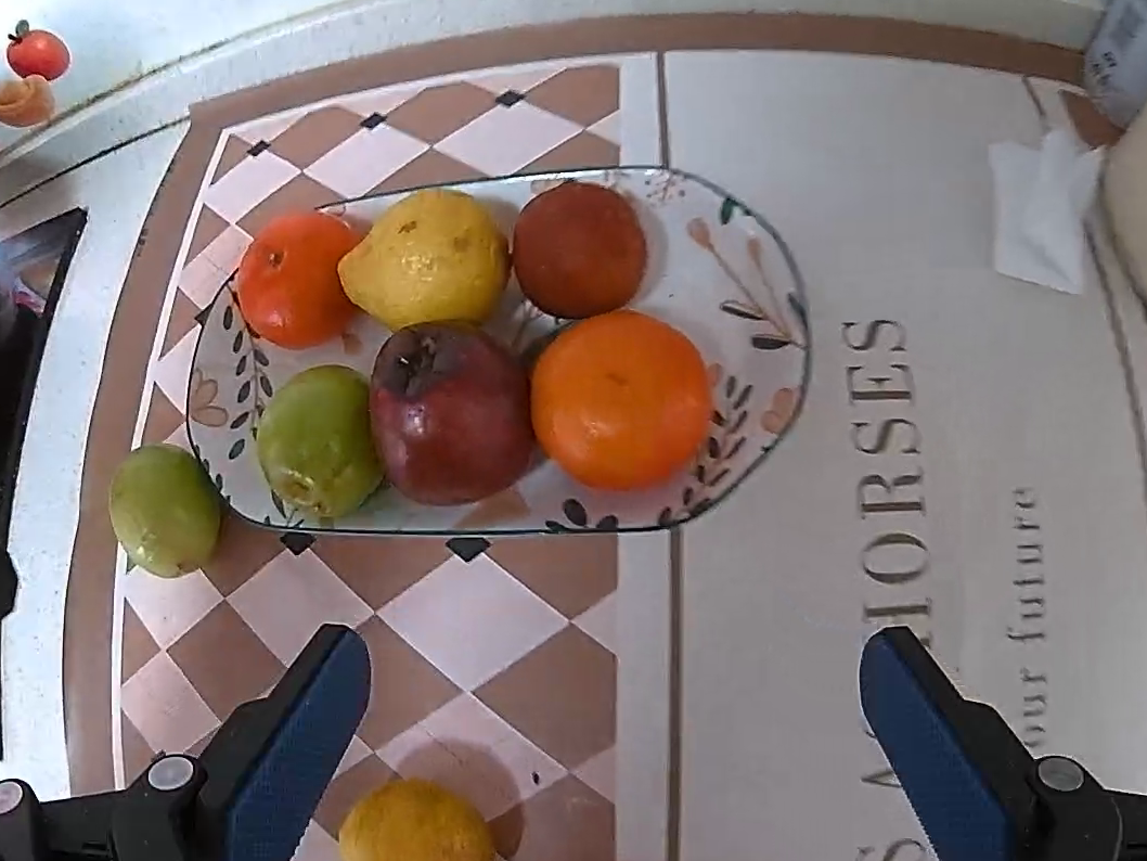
Prompt: Suppose the dark red apple is dragged straight away from the crumpled tissue. Which way does it move in the camera's view, left or right?
Response: left

Prompt: Which has less clearance from the photo's top edge, the dark red apple or the crumpled tissue?
Response: the crumpled tissue

Prompt: Which side of the photo is the crumpled tissue not on, right or left?
Response: left

